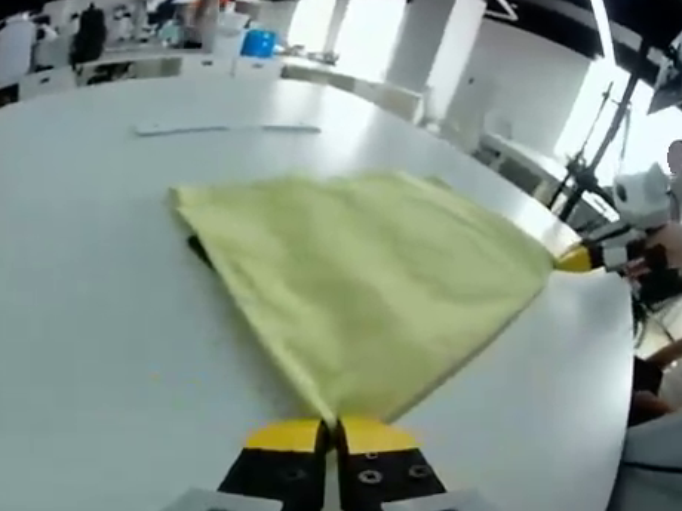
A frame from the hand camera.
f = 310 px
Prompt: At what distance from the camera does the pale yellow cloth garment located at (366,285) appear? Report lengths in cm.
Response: 19.6 cm

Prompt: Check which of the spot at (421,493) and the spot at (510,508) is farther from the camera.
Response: the spot at (510,508)

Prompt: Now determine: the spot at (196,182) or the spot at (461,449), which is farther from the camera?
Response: the spot at (196,182)

